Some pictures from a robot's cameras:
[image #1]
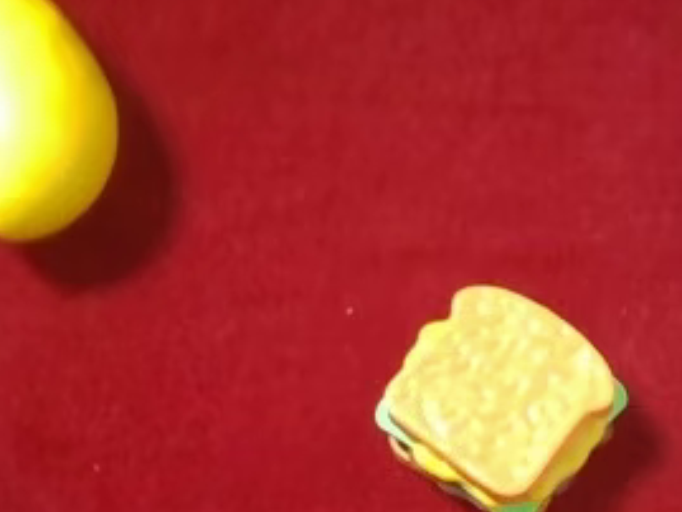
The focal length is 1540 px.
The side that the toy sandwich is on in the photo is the right.
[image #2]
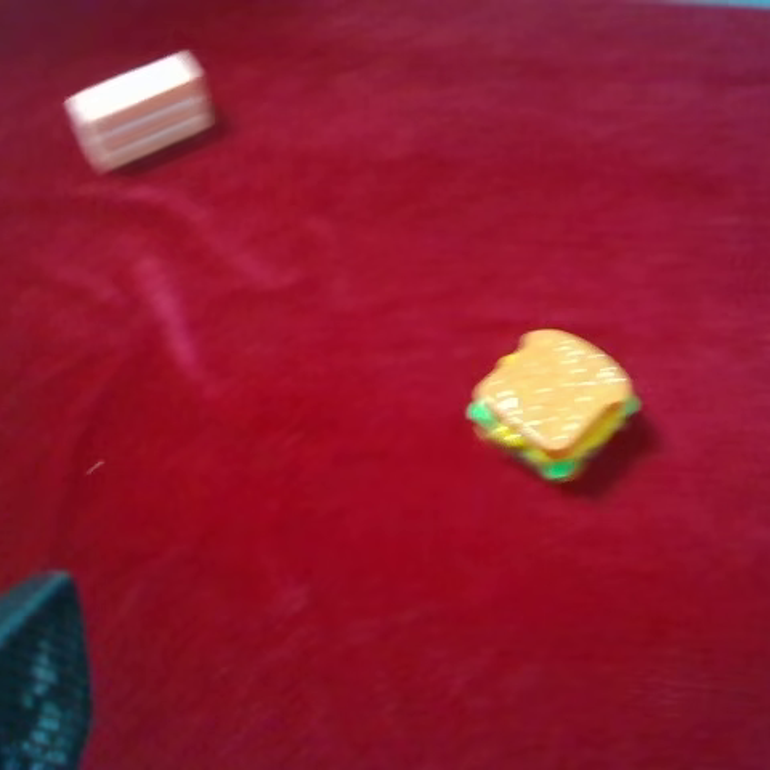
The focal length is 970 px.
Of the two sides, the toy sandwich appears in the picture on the right.
